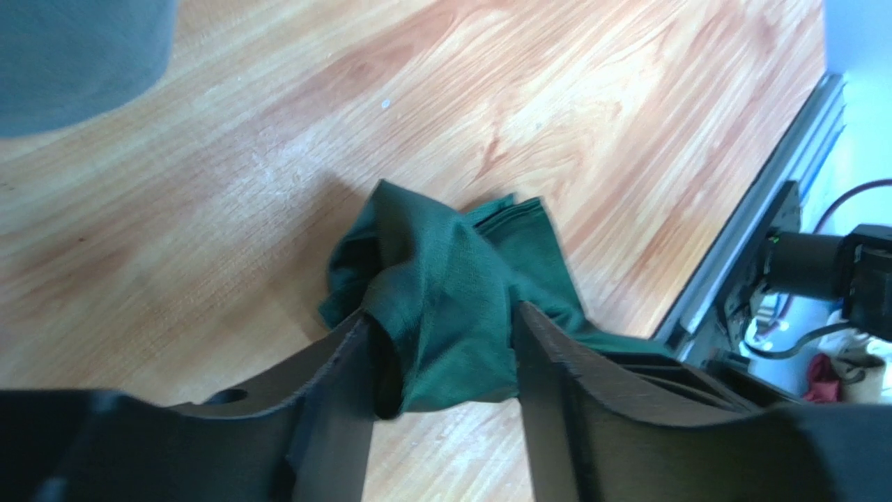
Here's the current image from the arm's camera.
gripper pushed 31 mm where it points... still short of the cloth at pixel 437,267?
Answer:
no
